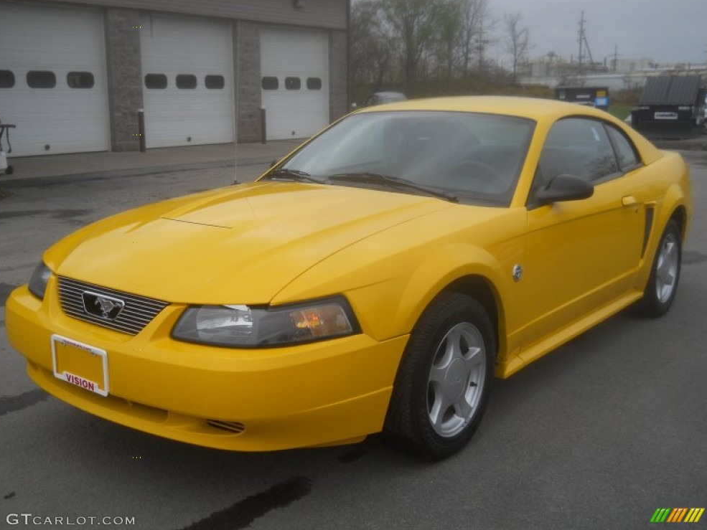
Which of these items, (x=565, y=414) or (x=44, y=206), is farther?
(x=44, y=206)

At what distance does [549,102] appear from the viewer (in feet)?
15.0

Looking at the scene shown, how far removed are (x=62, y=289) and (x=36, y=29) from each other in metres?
15.5

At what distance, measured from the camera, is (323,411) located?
2752 mm

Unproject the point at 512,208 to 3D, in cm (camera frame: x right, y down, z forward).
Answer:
(75, -27, 368)

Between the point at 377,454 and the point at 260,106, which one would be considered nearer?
the point at 377,454

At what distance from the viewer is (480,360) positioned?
3.45m

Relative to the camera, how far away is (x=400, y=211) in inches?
136

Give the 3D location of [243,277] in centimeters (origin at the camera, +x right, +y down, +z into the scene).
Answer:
(-40, 4, 282)

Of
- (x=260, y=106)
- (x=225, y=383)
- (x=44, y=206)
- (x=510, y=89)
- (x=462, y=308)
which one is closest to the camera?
(x=225, y=383)

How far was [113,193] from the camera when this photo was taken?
1202 centimetres

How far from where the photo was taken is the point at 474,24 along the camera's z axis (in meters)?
52.3

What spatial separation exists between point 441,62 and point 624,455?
156 feet

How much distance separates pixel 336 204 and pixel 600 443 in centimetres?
163

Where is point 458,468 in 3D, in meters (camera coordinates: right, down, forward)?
(0.44, 0.86, 3.25)

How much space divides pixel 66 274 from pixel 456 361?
1.66m

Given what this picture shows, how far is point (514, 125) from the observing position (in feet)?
13.6

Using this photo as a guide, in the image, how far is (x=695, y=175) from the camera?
583 inches

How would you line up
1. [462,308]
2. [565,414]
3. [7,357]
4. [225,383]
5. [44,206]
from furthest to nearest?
[44,206] → [7,357] → [565,414] → [462,308] → [225,383]

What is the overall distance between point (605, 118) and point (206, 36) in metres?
17.1

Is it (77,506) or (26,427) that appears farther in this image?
(26,427)

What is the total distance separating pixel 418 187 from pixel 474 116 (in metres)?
0.68

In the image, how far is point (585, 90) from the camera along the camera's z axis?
93.9 feet
